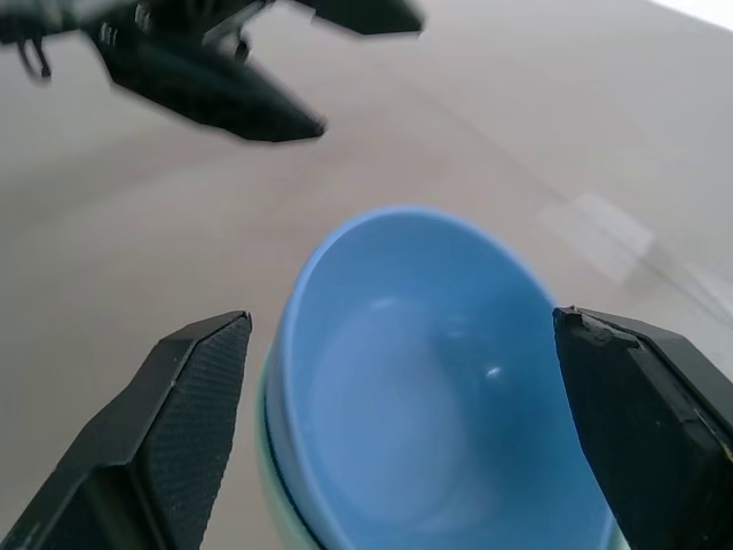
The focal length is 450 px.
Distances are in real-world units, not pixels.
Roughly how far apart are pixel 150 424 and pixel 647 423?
0.07 meters

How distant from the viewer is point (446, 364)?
167mm

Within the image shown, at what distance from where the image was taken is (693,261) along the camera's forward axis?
0.992 ft

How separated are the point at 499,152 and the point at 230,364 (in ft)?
1.07

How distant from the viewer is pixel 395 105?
1.291ft

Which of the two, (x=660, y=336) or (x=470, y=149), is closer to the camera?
(x=660, y=336)

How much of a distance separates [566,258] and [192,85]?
0.827 feet

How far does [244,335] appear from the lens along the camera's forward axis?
0.326 ft

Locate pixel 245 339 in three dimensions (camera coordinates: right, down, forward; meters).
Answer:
(-0.026, 0.015, 0.101)

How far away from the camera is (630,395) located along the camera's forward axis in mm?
70

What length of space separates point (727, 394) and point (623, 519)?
0.03 m

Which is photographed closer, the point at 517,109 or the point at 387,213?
the point at 387,213

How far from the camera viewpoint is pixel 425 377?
166 millimetres

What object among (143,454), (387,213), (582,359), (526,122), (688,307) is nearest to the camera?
(143,454)

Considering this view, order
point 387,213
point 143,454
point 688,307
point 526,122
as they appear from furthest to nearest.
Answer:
point 526,122
point 688,307
point 387,213
point 143,454

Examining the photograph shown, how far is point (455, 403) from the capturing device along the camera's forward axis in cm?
16.1

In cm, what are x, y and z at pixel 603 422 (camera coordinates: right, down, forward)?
(4.2, 2.6, 7.8)

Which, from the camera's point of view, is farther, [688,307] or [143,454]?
[688,307]

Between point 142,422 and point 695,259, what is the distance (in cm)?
35.6

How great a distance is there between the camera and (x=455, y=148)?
0.36m

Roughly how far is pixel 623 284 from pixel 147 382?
300 millimetres

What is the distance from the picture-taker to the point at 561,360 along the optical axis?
0.10 meters

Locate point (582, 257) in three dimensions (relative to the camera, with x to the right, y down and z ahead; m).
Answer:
(0.149, -0.012, 0.302)
